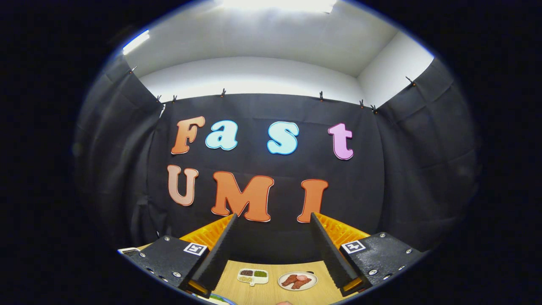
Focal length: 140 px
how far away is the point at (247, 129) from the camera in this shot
roughly 0.830 m
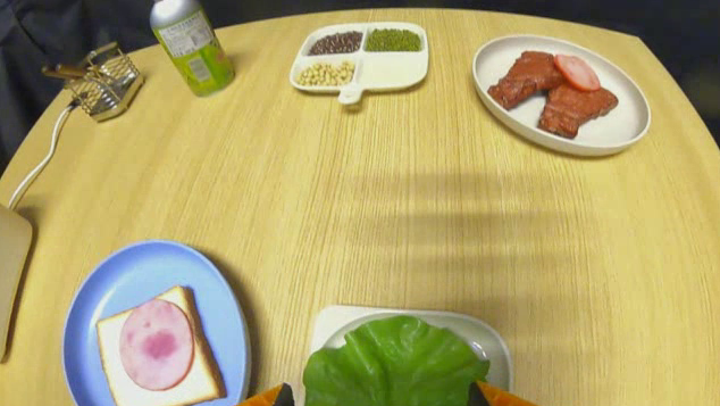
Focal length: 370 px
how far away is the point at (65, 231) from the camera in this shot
roughly 0.362 m
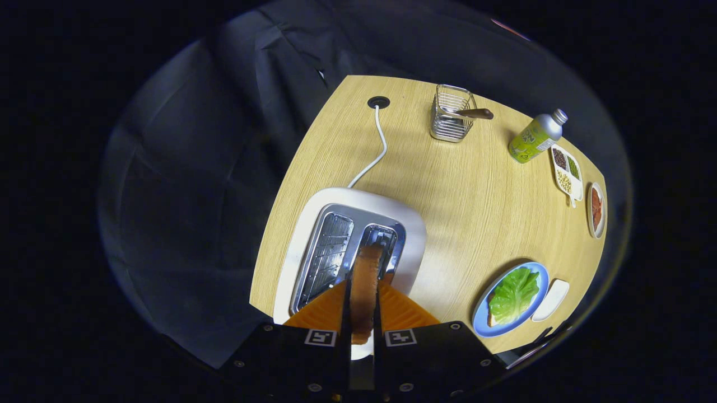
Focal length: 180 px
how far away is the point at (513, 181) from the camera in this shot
roughly 0.298 m
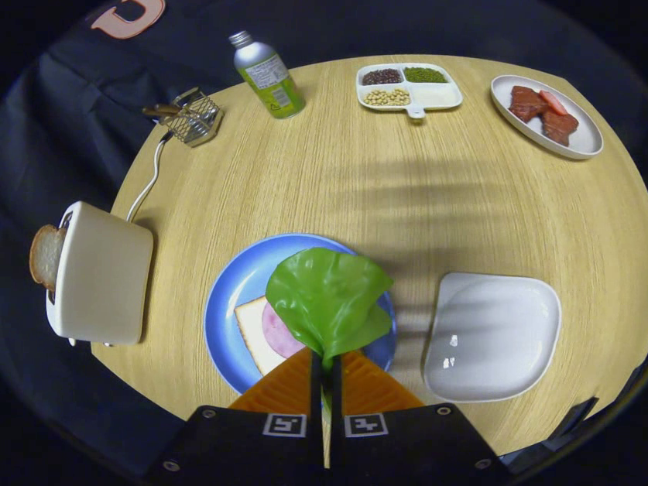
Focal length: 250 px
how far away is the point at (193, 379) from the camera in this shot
roughly 0.274 m
